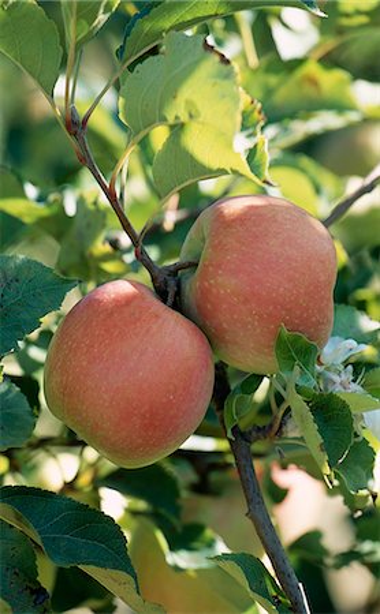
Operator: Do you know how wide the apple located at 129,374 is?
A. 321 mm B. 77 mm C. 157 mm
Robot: B
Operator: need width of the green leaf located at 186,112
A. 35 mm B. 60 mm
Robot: B
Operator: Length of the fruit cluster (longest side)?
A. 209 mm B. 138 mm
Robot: B
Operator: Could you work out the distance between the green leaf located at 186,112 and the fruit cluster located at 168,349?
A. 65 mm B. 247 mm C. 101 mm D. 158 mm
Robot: C
